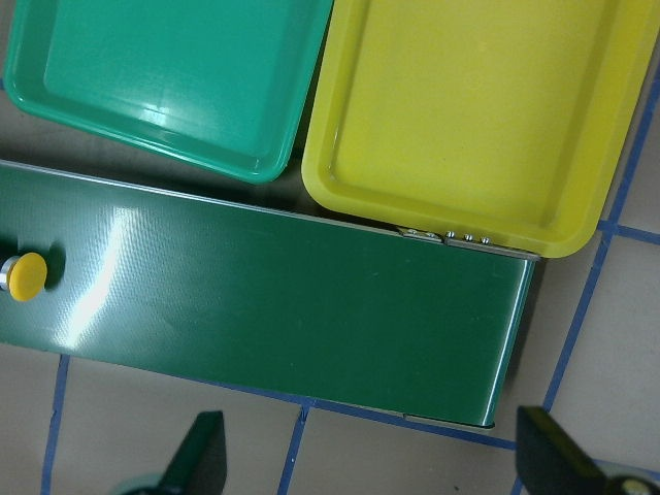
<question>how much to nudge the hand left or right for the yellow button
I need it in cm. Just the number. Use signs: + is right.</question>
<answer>-25.0</answer>
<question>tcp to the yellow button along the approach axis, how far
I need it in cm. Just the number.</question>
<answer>21.2</answer>
